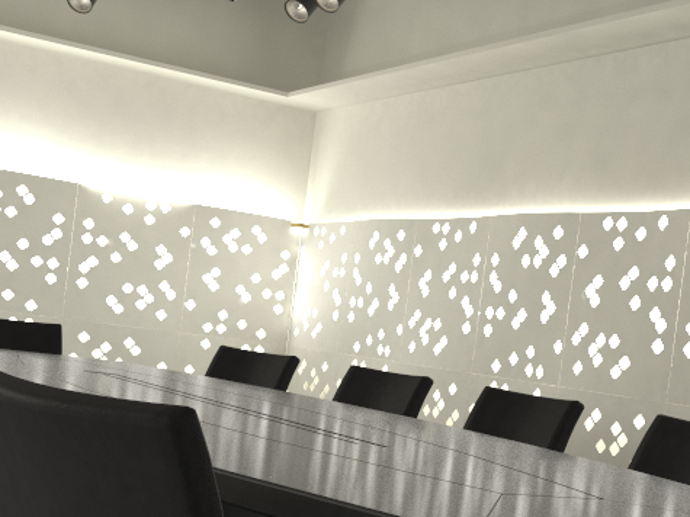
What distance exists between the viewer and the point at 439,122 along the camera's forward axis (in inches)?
233

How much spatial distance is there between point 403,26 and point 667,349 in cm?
266

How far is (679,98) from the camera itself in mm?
4482

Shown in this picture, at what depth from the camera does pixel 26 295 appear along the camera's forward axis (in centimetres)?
623

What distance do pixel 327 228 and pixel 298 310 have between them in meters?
0.54

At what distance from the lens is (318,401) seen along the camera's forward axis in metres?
3.52

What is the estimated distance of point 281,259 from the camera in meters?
6.82

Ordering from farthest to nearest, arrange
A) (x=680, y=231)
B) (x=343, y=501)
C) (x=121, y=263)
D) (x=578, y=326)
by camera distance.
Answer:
1. (x=121, y=263)
2. (x=578, y=326)
3. (x=680, y=231)
4. (x=343, y=501)

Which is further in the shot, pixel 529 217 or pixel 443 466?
pixel 529 217

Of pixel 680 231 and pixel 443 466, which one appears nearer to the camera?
pixel 443 466

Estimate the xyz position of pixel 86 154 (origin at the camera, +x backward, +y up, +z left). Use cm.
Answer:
(-650, 50, 126)

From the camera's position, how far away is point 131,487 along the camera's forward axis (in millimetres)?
1285

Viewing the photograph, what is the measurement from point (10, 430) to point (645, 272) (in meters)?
3.29

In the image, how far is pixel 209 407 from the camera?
2748mm

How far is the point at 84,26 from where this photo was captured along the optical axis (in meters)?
6.50

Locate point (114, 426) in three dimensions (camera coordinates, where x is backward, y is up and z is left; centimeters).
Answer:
(-127, -16, 23)

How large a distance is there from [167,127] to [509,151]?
206 cm

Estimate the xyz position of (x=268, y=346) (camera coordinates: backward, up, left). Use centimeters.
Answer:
(-680, -46, 40)

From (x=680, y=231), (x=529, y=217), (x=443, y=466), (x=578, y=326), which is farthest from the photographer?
(x=529, y=217)

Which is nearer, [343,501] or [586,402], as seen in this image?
[343,501]

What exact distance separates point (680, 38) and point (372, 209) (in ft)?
7.17

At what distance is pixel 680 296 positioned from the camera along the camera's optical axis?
4213 mm

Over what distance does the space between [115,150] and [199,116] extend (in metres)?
0.48
